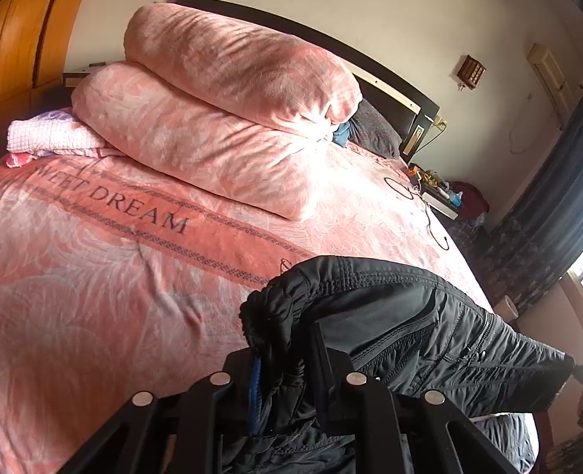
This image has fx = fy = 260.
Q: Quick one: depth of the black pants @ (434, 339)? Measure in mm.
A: approx. 154 millimetres
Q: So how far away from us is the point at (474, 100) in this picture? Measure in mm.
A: approx. 1514 millimetres
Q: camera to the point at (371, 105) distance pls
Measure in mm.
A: approx. 1502 millimetres
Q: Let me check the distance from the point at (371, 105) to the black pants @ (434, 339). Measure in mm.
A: approx. 1703 millimetres
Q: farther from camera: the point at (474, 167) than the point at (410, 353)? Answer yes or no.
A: yes
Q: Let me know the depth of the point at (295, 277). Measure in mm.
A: approx. 136 millimetres
